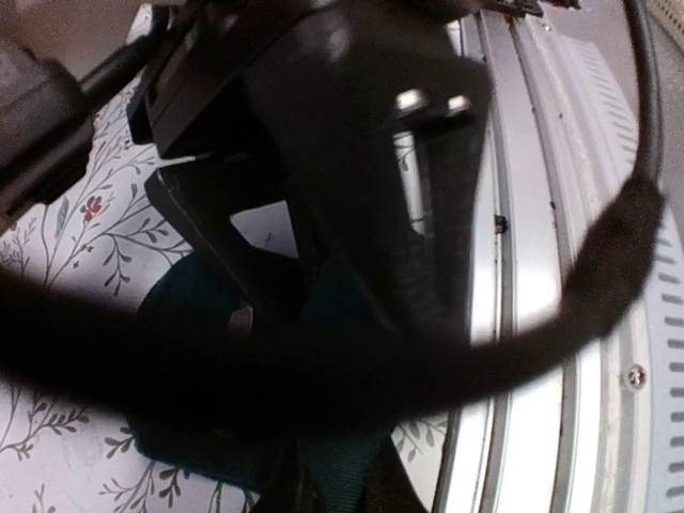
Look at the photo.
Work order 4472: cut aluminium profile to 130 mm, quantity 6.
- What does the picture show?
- A black robotic gripper and a dark cable are seen close up over a dark teal item on a white surface with a floral pattern, beside silver metal rails.
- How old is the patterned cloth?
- Can't tell from the photo.
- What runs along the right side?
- Silver metal rails run along the right side, next to a pale slotted strip.
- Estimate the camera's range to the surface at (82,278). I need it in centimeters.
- 14.1 centimeters
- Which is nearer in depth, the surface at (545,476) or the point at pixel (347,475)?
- the point at pixel (347,475)
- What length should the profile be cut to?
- The profile should be cut to 130 mm.
